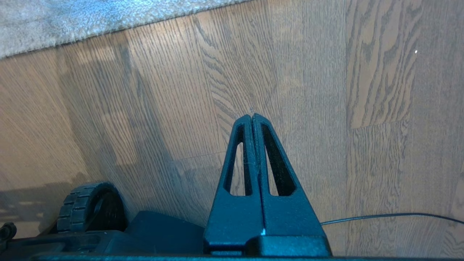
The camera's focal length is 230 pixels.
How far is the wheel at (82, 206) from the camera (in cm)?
48.6
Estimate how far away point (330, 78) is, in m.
0.424
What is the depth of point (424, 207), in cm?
55.4
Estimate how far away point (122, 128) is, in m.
0.477
